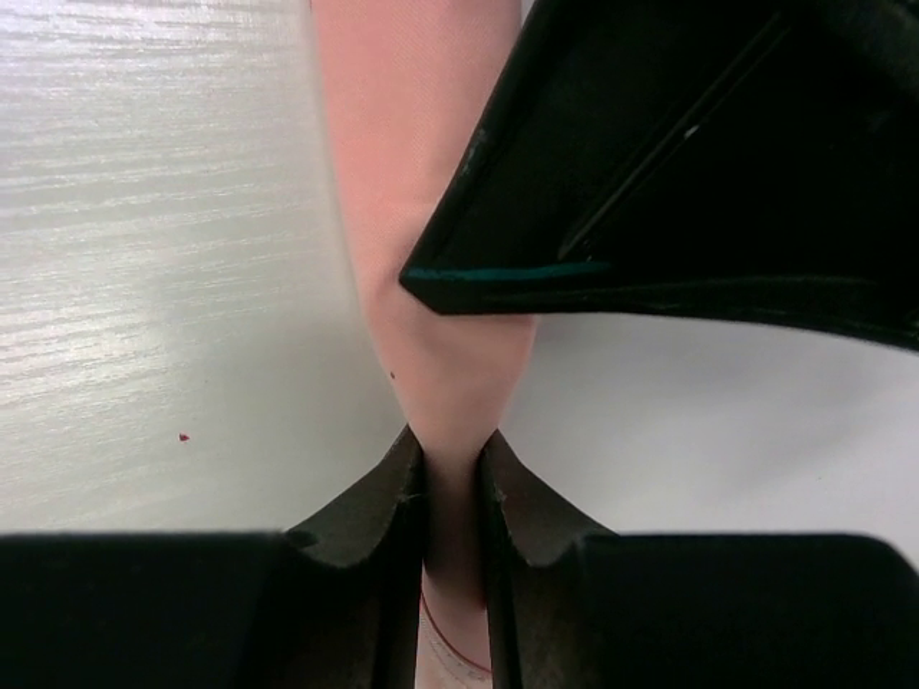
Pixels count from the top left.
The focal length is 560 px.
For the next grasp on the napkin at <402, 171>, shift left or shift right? Easy: left.
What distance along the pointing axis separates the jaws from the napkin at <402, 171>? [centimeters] Close to 3.2 centimeters.
